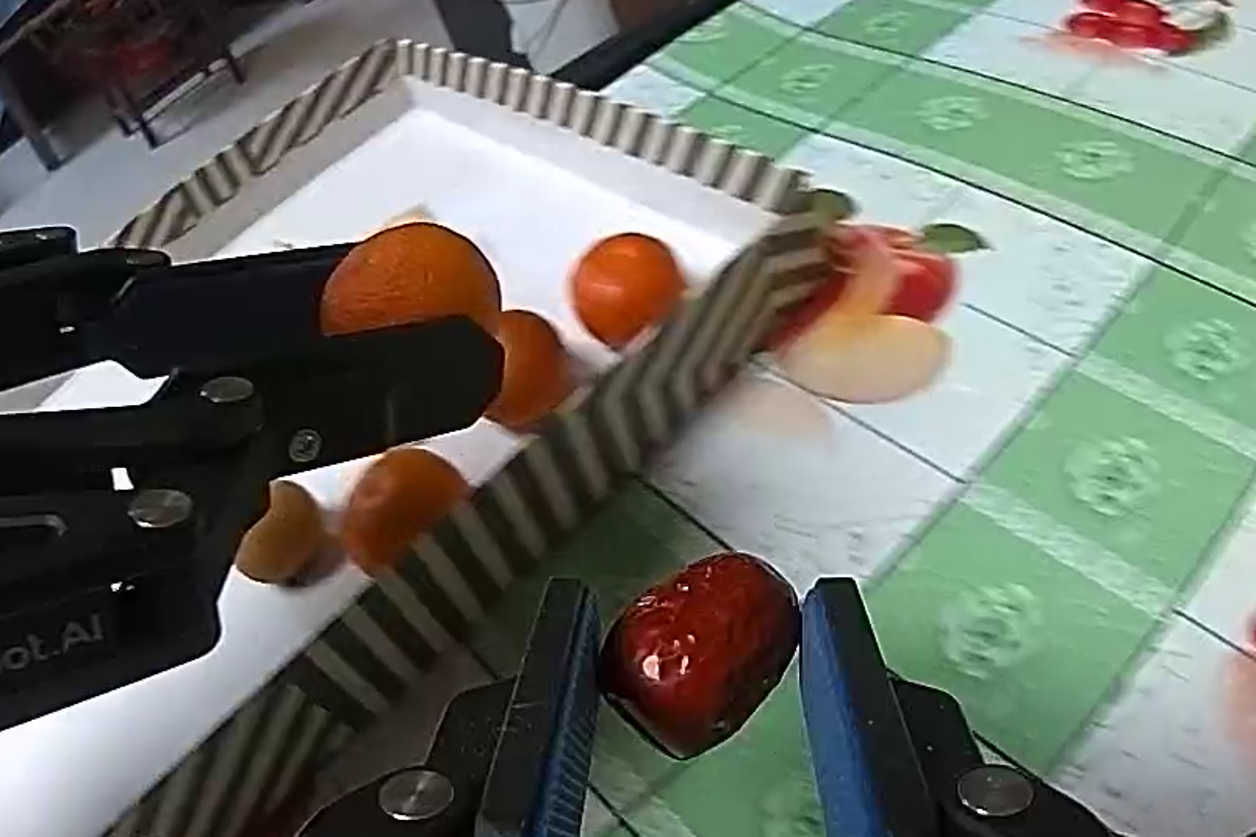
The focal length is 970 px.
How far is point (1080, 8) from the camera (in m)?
0.36
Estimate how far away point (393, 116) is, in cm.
39.2
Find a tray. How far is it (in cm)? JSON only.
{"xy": [516, 179], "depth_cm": 34.1}
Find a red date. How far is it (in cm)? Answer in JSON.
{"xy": [699, 650], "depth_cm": 11.0}
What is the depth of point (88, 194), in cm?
261.5
